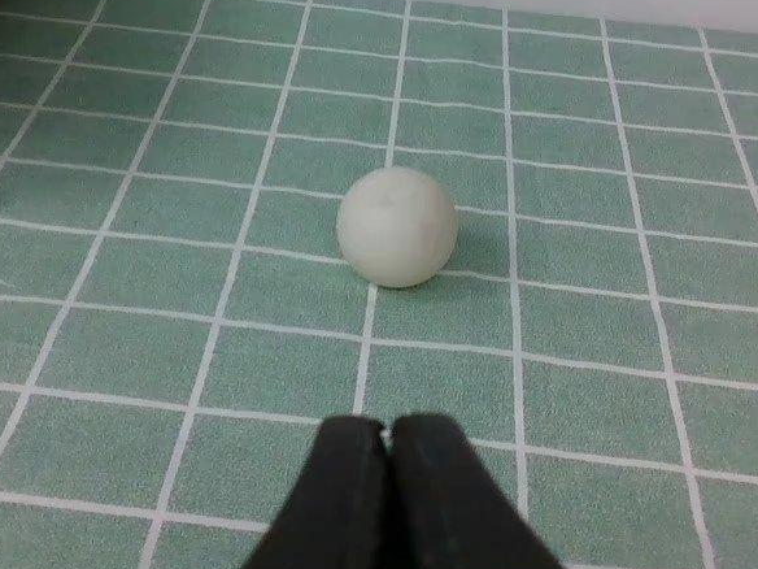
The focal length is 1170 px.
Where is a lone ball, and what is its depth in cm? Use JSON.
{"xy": [399, 227], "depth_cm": 38.0}
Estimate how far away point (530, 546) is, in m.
0.089
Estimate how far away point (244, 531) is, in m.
0.309
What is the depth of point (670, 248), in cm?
43.3
